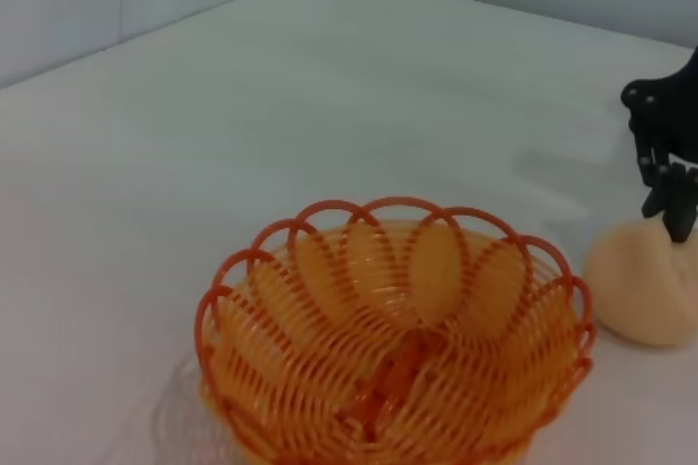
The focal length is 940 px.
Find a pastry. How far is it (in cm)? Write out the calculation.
Position in the image: (652, 284)
Opposite edges: (643, 221), (664, 348)
Size in pixels = sqrt((664 - 643)**2 + (348 - 221)**2) = 129 px
Physical size ~ 5.7 cm
Depth = focal length * physical size / size in pixels = 940 * 5.7 / 129 = 41.5 cm
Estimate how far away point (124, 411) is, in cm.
34.7
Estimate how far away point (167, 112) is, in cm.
60.1
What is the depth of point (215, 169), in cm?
53.6
